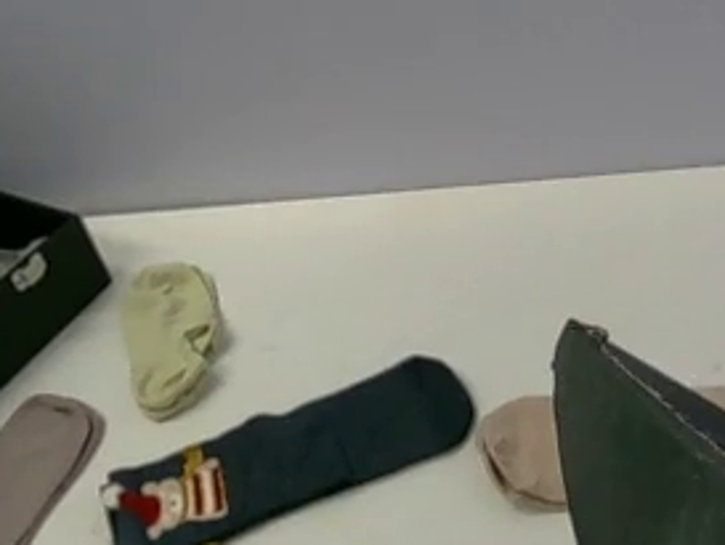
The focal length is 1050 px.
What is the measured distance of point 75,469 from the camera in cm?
73.3

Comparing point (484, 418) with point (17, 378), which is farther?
point (17, 378)

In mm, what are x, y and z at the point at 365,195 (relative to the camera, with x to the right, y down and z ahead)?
(1, -66, 892)

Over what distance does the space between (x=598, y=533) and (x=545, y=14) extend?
662 mm

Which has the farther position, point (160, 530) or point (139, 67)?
point (139, 67)

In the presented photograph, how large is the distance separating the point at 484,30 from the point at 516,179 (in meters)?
0.143

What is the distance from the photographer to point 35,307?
2.708 feet

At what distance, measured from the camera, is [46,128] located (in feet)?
3.027

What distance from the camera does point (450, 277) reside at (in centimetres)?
79.0

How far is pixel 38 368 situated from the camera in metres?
0.829

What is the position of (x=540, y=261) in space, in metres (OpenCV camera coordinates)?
(0.129, -0.008, 0.780)

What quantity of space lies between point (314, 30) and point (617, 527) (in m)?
0.706

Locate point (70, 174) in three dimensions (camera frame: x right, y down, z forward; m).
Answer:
(-0.273, -0.092, 0.956)

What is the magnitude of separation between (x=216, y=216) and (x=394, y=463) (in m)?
0.343

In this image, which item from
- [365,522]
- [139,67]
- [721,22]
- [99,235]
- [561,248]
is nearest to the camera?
[365,522]

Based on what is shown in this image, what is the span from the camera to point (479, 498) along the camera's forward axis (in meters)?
0.640

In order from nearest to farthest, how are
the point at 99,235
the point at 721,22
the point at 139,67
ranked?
the point at 721,22 → the point at 139,67 → the point at 99,235

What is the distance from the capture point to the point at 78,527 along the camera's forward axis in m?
0.695

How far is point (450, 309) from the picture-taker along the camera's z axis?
30.15 inches

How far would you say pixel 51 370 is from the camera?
82.2cm

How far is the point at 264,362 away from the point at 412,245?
6.02 inches

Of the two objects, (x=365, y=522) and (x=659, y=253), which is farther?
(x=659, y=253)

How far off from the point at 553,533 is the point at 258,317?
0.297 m
